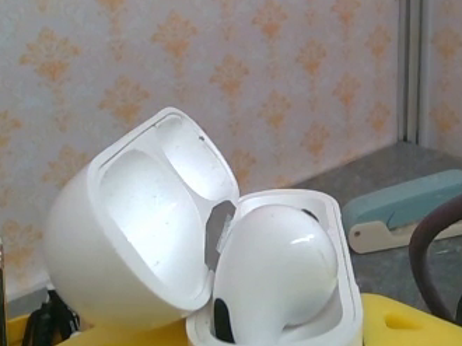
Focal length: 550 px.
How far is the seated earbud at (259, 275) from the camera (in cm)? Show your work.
Actual span: about 1.6 cm
Edge pixels: (216, 275), (336, 275)
Span in the image = 336 - 216 = 120 px
Depth = focal length * actual span / span in the image = 550 * 1.6 / 120 = 7.3 cm
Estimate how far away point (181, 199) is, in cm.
8.4
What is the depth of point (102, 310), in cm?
6.9
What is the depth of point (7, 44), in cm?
52.5
